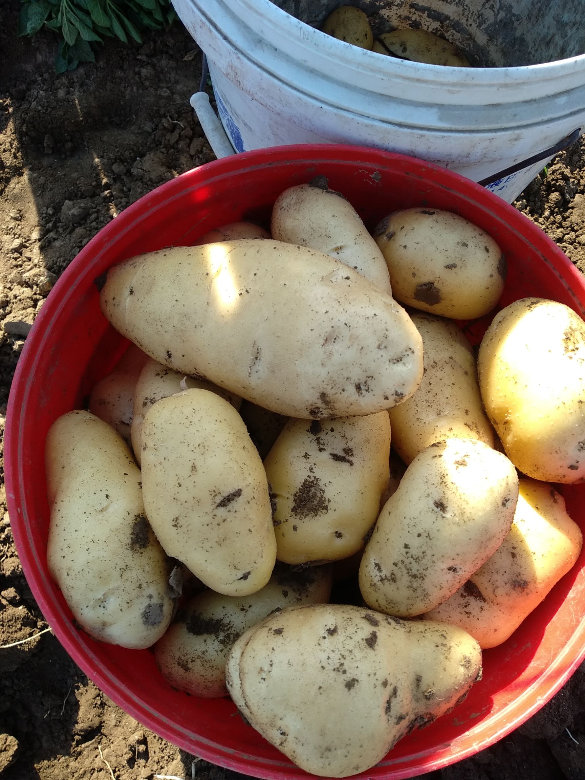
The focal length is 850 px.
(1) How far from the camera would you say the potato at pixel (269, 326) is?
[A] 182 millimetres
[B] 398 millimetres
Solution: B
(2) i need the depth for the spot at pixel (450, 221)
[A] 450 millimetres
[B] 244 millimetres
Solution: A
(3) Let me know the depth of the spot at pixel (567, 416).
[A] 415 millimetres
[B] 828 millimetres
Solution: A
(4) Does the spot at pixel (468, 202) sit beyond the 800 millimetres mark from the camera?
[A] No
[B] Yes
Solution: A
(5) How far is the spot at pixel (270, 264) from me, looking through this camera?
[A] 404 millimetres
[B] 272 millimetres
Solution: A
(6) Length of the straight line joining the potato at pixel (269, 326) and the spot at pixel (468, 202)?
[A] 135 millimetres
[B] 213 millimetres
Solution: A
